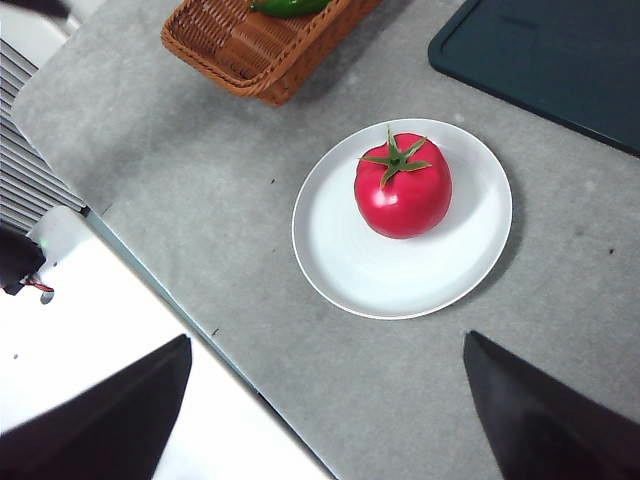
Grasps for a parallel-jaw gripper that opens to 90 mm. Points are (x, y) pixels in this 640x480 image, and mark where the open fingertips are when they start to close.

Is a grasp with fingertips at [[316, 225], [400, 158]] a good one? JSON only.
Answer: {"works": false, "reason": "finger_hits_object"}

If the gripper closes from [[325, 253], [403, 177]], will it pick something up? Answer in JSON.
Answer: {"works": false, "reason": "finger_hits_object"}

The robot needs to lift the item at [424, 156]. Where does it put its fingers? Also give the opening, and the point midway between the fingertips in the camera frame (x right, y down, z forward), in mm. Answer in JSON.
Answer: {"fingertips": [[352, 210], [457, 168]], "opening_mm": 90, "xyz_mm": [61, -40, 365]}

